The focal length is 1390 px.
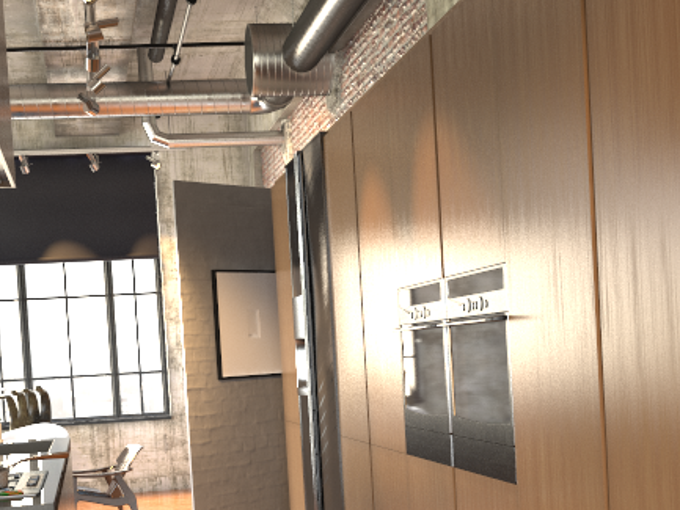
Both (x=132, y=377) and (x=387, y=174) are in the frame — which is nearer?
(x=387, y=174)

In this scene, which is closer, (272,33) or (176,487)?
(272,33)

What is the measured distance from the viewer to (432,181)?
19.6ft

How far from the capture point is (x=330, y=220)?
27.6ft

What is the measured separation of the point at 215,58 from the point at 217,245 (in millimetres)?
6006

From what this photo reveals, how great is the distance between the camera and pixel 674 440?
3.58 meters

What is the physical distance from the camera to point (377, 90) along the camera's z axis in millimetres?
6956

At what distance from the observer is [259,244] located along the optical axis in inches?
467

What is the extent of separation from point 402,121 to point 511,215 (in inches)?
65.2

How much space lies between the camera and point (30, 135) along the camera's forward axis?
18212 millimetres

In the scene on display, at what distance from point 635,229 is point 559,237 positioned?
608 millimetres

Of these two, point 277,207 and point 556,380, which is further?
point 277,207

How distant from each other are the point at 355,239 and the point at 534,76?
3.14 m

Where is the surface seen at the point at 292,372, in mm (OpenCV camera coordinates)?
(-347, 867, 10230)

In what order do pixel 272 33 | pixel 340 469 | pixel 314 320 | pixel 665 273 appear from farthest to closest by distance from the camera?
pixel 272 33 > pixel 314 320 > pixel 340 469 > pixel 665 273

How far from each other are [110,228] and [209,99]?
443cm

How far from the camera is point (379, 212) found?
23.1ft

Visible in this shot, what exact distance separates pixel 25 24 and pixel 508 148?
10.8 m

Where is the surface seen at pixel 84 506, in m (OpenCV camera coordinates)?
(-3.12, 3.04, 16.69)

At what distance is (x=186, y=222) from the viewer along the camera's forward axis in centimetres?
1119

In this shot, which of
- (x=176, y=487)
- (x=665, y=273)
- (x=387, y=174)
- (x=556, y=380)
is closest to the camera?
(x=665, y=273)

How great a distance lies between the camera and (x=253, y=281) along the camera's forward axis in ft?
38.4

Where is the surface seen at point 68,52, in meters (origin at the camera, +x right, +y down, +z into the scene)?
(-2.56, -1.89, 13.46)
